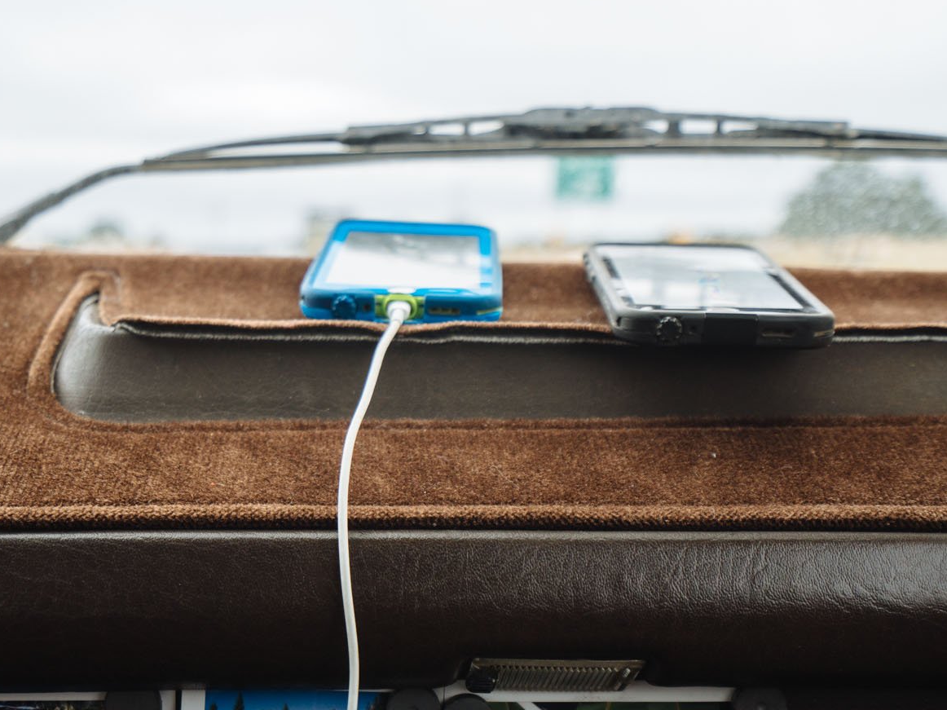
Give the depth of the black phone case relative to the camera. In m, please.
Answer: 0.442 metres
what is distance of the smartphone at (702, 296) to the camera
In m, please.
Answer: 0.472 metres
